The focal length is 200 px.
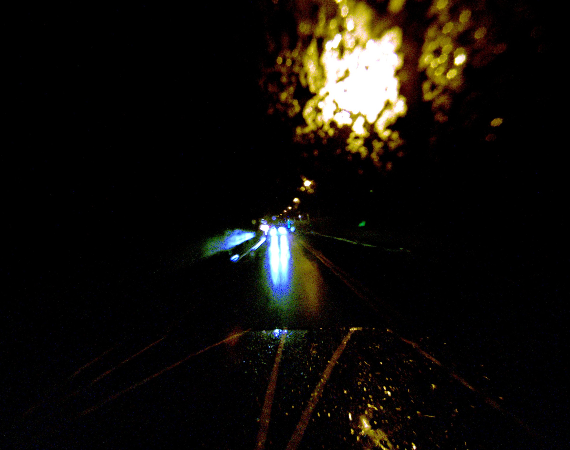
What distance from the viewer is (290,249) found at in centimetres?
1357

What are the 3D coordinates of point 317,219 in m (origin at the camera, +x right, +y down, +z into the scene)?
(5.73, -1.34, 36.57)

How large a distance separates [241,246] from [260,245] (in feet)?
6.85

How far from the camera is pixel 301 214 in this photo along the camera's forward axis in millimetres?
52316

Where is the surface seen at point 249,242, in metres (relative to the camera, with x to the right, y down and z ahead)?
(-3.32, 1.40, 17.95)

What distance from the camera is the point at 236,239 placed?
14.8m

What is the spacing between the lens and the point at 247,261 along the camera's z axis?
959 cm

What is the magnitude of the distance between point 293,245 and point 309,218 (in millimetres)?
29051

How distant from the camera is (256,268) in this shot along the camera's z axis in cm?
793

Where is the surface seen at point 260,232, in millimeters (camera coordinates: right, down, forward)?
(-4435, 973, 35169)

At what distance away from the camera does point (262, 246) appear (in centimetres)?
1665

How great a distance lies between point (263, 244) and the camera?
17755 mm

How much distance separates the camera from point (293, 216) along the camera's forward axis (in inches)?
2662

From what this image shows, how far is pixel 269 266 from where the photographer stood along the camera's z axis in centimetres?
818

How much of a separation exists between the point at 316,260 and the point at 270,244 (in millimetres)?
8258
